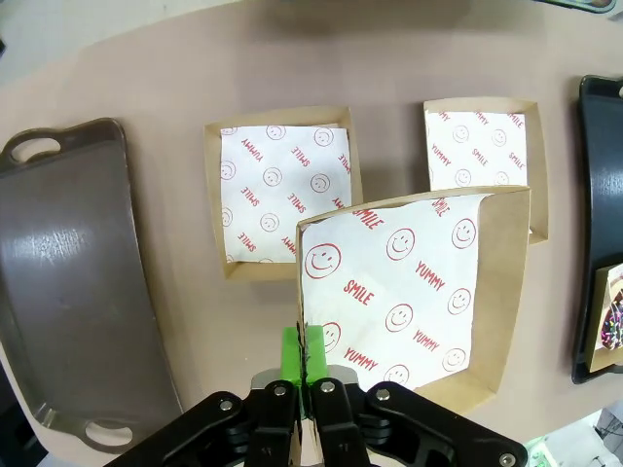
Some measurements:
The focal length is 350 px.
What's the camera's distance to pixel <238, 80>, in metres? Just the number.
0.313

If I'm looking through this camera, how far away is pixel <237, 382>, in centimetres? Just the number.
36.6

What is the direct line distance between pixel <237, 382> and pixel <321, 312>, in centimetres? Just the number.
24.8

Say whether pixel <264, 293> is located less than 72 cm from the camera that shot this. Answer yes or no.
yes

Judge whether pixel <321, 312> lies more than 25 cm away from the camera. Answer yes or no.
no

